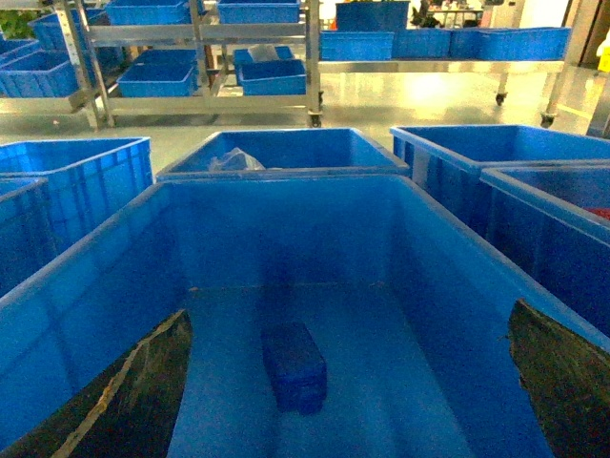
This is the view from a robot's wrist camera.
### which of the spot at pixel [305, 296] and the big blue plastic bin near [115, 259] does the camera see from farther away
spot at pixel [305, 296]

### distance from camera to the small dark-blue rectangular plastic block near [294, 364] in cm? Digits only.
33.6

### How far away does the spot at pixel [547, 246] sit from the point where this was shot in cm? Digits only.
38.7

### Checking: how far is the spot at pixel [399, 181] from the big blue plastic bin near [115, 259] in cm? Digits only.
32.3

### At what distance from the camera does the spot at pixel [162, 216] appear in cm? Digits only.
45.7

